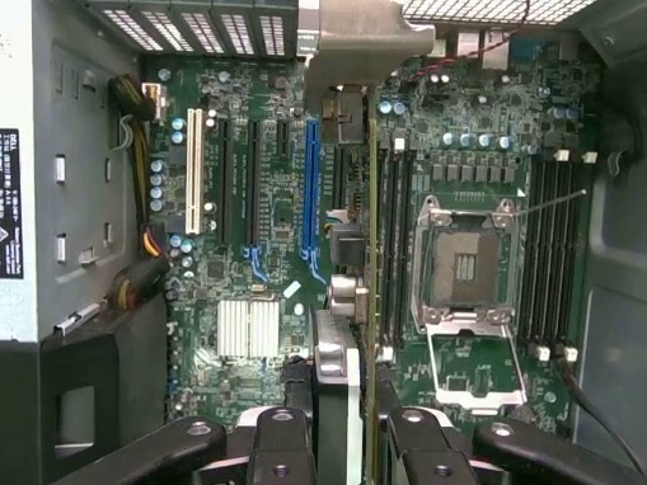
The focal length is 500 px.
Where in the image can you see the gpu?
(366,32)

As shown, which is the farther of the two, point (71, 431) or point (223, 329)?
point (223, 329)

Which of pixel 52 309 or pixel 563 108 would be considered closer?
pixel 52 309

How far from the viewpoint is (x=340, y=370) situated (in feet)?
0.422

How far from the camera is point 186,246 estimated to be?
352 millimetres

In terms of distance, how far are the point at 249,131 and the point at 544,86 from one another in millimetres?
214

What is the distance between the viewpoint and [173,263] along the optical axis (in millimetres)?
357

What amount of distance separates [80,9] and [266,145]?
14.5 centimetres

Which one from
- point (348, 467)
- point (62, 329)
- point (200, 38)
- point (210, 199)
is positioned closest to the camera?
point (348, 467)

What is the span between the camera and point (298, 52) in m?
0.314

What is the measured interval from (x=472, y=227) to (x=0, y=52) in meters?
0.302

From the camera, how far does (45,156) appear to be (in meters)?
0.217

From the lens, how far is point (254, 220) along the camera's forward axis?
35.6cm

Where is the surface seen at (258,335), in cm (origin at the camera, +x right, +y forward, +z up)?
(-4.7, 36.5, -6.8)

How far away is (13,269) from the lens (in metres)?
0.211

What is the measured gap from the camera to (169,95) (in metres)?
0.344

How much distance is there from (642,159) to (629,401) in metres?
0.157

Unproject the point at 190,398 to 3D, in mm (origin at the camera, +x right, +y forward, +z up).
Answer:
(-99, 370, -115)

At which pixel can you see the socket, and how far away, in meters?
(465, 267), 0.370 meters
